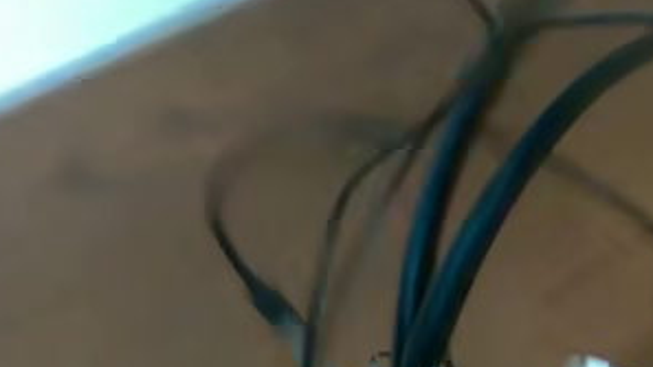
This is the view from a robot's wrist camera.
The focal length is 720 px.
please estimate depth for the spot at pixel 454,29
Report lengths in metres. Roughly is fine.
The spot at pixel 454,29 sits about 0.51 metres away.
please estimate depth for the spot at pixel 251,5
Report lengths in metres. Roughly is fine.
The spot at pixel 251,5 sits about 0.54 metres away.
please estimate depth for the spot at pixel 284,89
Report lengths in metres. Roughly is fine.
The spot at pixel 284,89 sits about 0.51 metres away.
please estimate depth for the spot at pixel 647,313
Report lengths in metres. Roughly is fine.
The spot at pixel 647,313 sits about 0.42 metres away.
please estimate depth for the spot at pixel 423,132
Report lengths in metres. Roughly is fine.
The spot at pixel 423,132 sits about 0.49 metres away.
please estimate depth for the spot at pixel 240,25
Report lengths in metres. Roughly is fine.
The spot at pixel 240,25 sits about 0.54 metres away.
